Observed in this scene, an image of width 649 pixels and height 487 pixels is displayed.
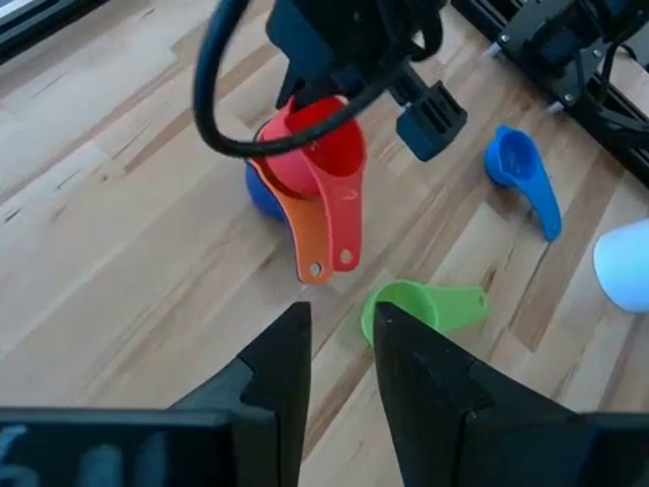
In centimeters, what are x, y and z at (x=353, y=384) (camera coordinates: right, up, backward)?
(2.5, -12.3, -38.0)

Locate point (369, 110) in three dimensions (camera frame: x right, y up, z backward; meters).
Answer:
(0.048, 0.143, -0.475)

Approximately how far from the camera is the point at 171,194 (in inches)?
14.80

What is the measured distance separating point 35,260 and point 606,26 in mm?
604

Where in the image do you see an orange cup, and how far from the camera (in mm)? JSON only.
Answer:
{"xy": [319, 230], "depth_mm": 347}

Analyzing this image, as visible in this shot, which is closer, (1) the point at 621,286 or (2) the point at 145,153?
(2) the point at 145,153

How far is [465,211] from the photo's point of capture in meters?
0.476

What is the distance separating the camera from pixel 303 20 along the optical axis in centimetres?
20.8

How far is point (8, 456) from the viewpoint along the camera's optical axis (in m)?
0.036

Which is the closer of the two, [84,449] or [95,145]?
[84,449]

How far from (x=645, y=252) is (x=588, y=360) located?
127 mm

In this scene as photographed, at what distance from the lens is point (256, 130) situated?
1.380 ft

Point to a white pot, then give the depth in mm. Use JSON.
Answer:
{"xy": [644, 264], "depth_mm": 466}

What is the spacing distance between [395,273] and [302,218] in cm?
12.8

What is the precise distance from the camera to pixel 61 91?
0.369 meters

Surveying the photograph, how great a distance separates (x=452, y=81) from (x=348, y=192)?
29.1 centimetres

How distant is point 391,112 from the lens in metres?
0.482

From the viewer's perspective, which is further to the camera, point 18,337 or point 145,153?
point 145,153

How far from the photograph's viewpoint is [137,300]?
34.2 cm
